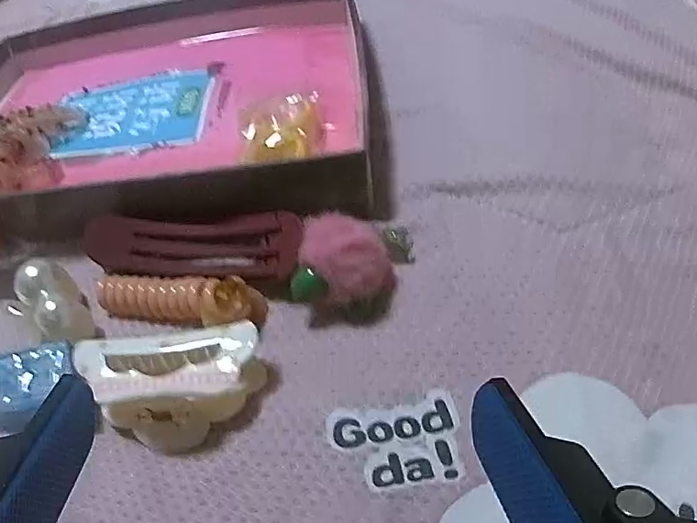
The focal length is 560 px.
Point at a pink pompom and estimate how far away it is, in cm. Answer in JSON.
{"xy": [346, 250], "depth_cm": 22.0}
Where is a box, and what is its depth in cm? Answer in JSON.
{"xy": [259, 43], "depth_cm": 41.1}
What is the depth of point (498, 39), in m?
0.356
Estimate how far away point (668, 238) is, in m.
0.224
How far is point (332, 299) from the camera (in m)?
0.226
